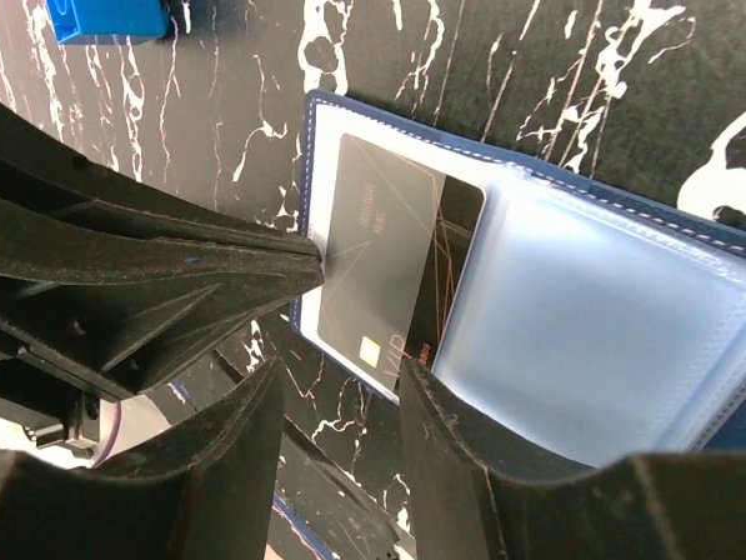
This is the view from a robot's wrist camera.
end effector lateral offset to the blue block at pixel (84, 21): Left 10.7 cm
hand lateral shift for the card holder at pixel (591, 331): Right 6.1 cm
the blue block at pixel (84, 21) axial distance ahead of gripper: 13.7 cm
depth to the card holder at pixel (591, 331): 11.8 cm
